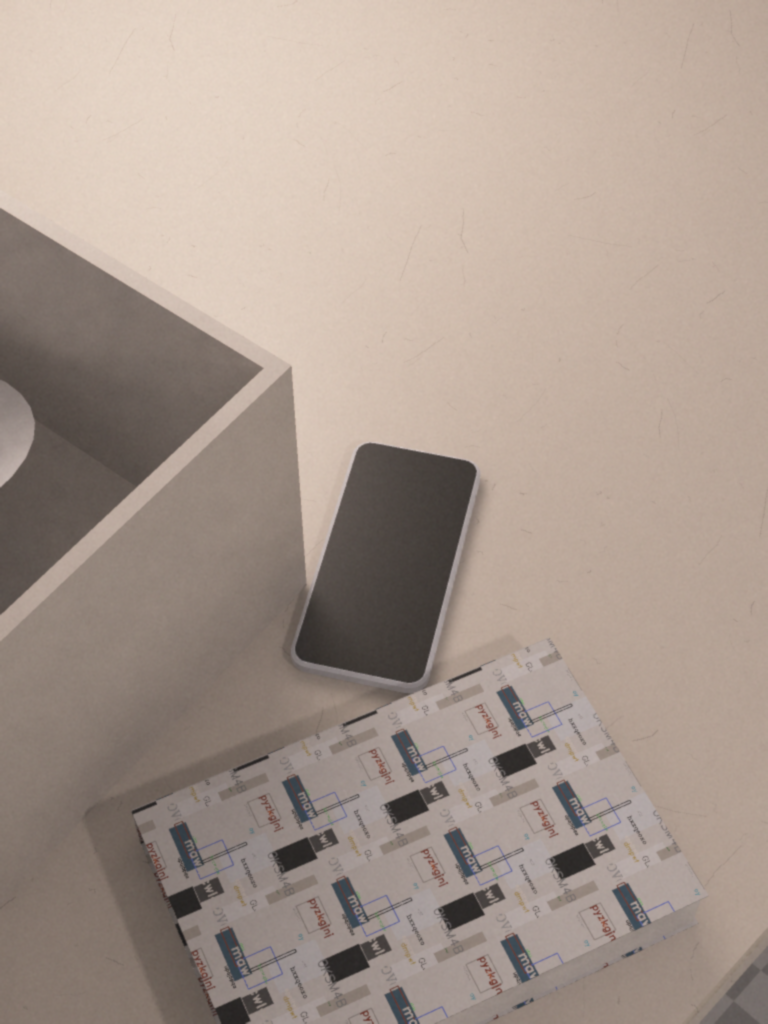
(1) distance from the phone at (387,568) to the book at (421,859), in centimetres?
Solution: 17.0 centimeters
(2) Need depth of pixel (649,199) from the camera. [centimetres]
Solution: About 103.5 centimeters.
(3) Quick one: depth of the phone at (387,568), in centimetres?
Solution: Looks like 87.0 centimeters.
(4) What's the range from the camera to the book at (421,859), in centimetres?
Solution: Roughly 75.3 centimeters.
